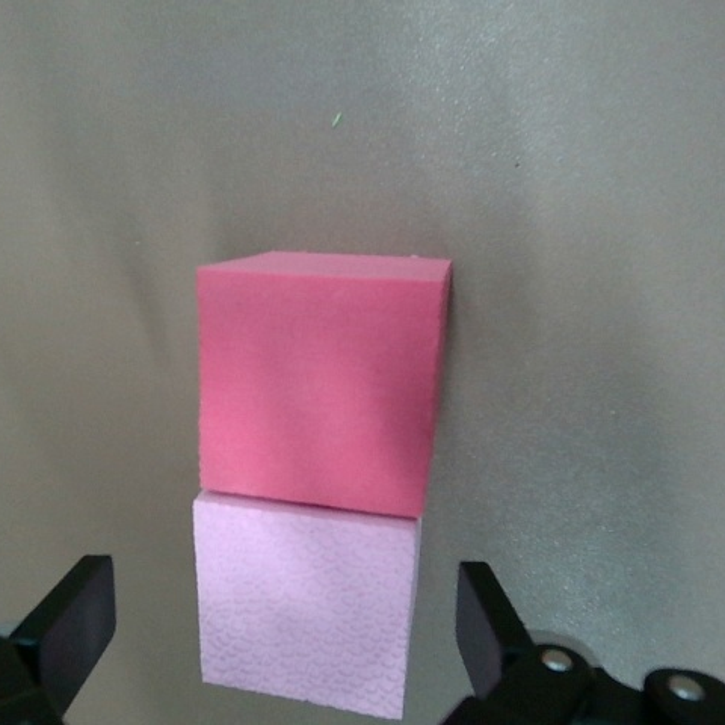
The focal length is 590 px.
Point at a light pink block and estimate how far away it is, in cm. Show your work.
Pixel: (308, 606)
Edge pixels: (198, 592), (409, 621)
Size in pixels = sqrt((409 - 198)^2 + (621 - 592)^2) = 213 px
True size: about 5.9 cm
Depth = focal length * true size / size in pixels = 590 * 5.9 / 213 = 16.3 cm
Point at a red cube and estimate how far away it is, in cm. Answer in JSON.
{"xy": [322, 376], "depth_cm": 14.2}
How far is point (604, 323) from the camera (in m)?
0.181
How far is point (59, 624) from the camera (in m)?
0.120
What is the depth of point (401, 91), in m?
0.176
